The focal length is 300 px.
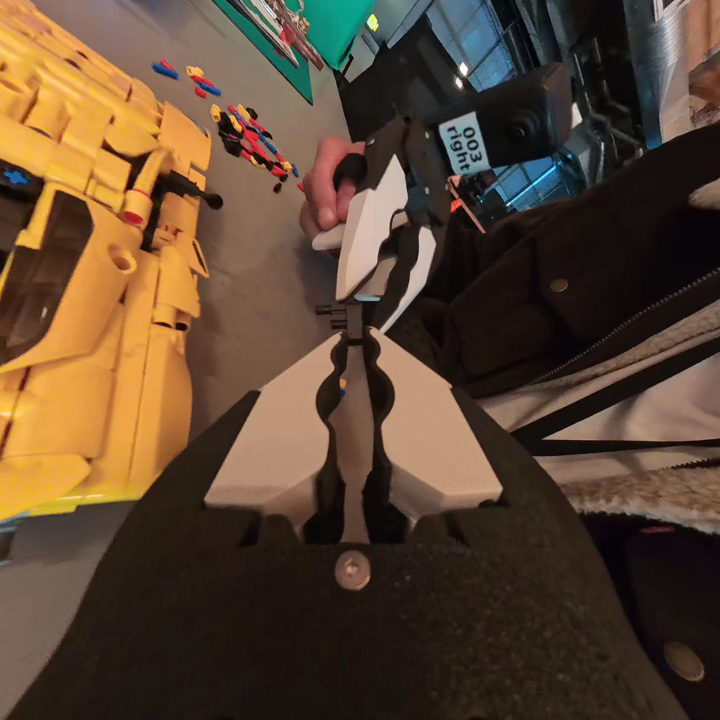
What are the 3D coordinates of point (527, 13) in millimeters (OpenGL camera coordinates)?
(2385, 4950, -4313)

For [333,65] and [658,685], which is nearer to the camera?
[658,685]

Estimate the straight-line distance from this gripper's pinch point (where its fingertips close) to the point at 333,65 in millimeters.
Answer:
1363

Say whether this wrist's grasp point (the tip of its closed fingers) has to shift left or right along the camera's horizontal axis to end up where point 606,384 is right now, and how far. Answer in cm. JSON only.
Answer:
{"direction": "right", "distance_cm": 19.0}

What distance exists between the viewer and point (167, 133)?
0.510ft

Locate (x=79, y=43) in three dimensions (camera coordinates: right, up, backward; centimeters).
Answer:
(-14.6, 16.5, -15.7)

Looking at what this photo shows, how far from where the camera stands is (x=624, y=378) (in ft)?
0.740

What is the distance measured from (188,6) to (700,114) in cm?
532.5

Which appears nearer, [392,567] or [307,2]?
[392,567]

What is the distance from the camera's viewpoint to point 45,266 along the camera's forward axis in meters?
0.074

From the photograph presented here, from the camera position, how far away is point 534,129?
0.181 metres

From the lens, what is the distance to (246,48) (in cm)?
48.5

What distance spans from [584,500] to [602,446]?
0.052 m

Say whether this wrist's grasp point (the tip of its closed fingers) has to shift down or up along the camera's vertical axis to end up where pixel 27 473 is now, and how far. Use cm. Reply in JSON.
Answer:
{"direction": "down", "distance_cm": 3.7}

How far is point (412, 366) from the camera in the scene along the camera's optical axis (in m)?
0.105

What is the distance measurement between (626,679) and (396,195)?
203 millimetres

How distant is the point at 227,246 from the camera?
0.217 meters

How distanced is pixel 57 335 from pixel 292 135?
1.568 ft

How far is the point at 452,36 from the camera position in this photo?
4978 millimetres

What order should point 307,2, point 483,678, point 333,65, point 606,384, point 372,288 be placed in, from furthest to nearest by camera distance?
point 333,65, point 307,2, point 606,384, point 372,288, point 483,678

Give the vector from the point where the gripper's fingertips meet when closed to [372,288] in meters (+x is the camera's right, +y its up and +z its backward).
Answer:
(0.009, 0.035, -0.055)

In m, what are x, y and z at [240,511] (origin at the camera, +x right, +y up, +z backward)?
(-0.025, -0.031, -0.062)

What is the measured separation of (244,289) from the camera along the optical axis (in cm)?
20.8

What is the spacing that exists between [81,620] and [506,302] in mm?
337

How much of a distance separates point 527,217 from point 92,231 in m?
0.412

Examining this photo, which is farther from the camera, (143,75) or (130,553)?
(143,75)

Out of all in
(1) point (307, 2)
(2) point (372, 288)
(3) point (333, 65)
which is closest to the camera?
(2) point (372, 288)
